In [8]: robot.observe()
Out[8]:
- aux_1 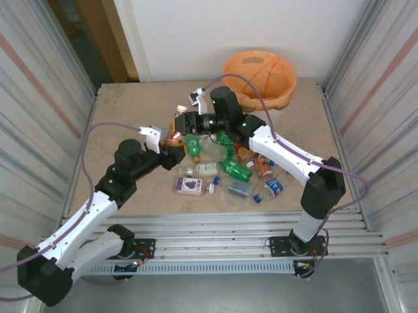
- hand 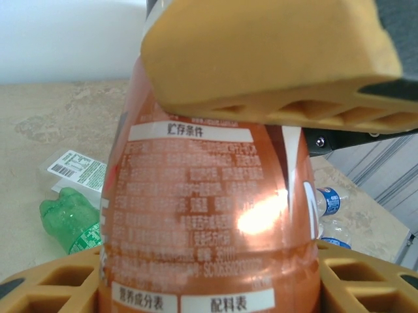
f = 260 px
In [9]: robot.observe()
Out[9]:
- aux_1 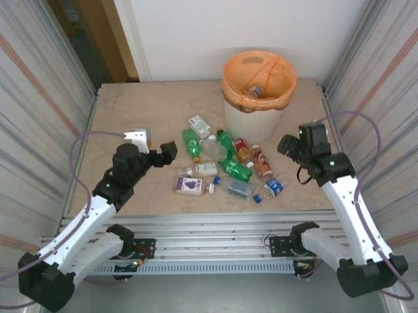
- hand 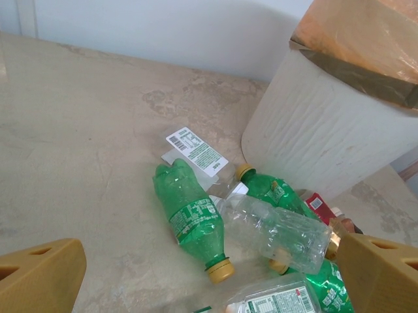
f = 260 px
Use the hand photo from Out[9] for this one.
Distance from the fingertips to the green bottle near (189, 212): 21 cm.
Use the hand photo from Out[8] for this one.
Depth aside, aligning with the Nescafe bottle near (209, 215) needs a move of 0 cm right and 4 cm up.
